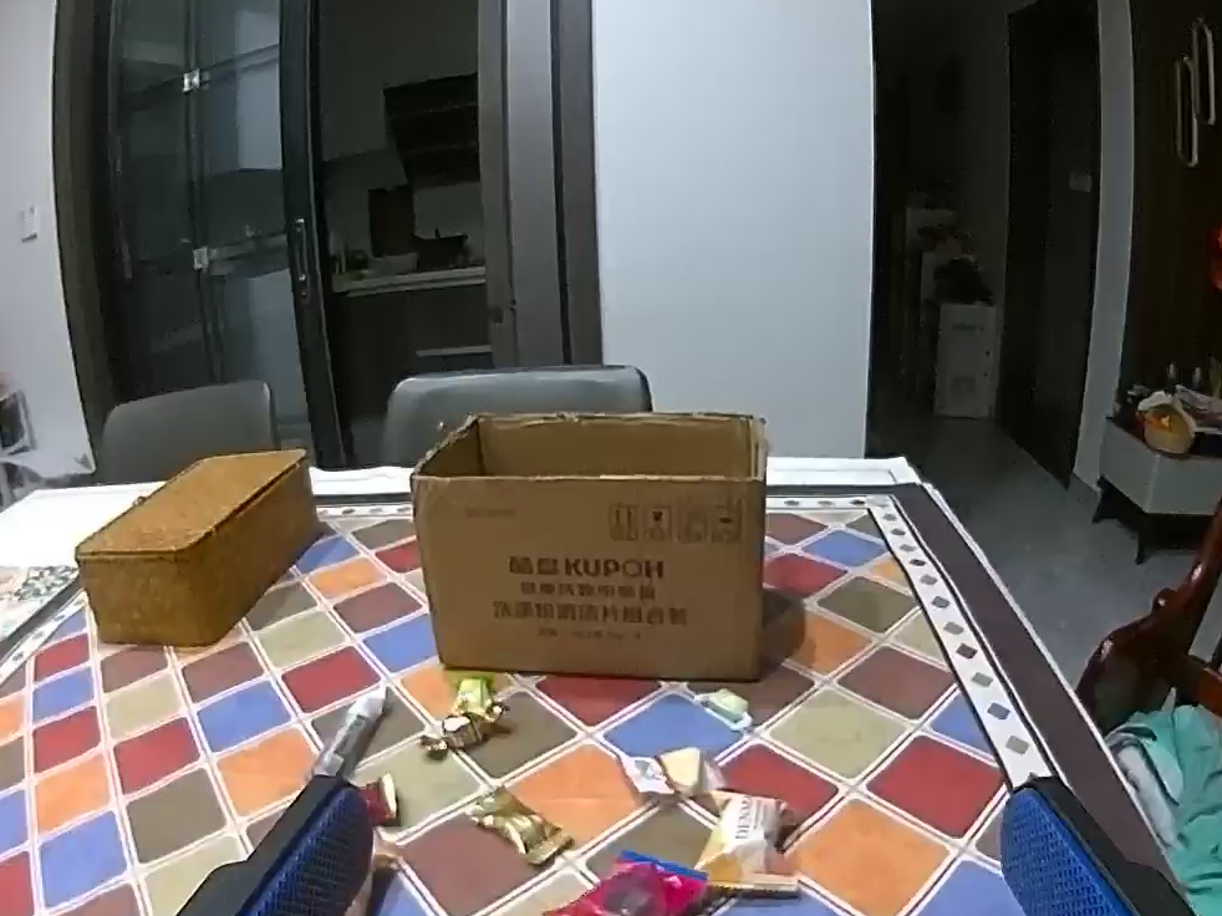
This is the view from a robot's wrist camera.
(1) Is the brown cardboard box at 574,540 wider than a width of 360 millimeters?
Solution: Nope.
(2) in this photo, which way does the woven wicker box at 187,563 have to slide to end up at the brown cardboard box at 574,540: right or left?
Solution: Right.
